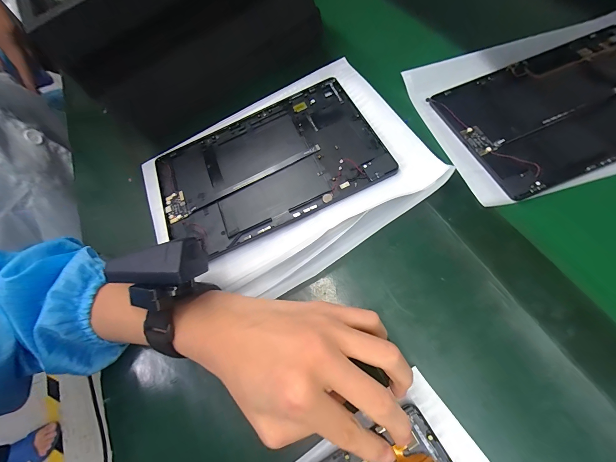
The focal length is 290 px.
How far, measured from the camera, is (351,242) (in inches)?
10.53

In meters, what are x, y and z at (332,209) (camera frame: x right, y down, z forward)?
(0.024, -0.021, 0.278)

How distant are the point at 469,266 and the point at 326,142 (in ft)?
0.605

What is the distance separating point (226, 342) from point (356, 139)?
22.8 cm

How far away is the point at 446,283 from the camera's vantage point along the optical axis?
251 mm

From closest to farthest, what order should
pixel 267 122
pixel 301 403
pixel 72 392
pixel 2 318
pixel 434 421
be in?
pixel 301 403 < pixel 434 421 < pixel 2 318 < pixel 267 122 < pixel 72 392

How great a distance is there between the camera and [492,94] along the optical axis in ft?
1.074

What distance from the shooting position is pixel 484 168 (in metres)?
0.290

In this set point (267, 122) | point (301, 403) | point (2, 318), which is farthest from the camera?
point (267, 122)

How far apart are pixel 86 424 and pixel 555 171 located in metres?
1.330

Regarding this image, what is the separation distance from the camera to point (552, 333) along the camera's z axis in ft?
0.709

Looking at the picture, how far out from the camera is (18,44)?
1.405 ft

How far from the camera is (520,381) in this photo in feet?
0.693

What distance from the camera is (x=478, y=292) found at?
24.3 centimetres

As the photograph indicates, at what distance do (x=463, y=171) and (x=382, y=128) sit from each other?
91 mm

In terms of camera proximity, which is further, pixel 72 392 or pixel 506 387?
pixel 72 392

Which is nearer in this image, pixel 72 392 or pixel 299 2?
pixel 299 2

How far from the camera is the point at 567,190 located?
269 mm

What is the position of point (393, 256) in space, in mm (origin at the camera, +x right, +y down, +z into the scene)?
(77, 23, 266)

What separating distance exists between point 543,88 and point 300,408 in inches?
15.44

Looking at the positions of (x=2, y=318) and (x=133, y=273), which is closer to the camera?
(x=133, y=273)

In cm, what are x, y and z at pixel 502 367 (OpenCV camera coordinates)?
(14.4, 10.1, 21.7)

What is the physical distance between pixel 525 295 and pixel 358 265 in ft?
0.434
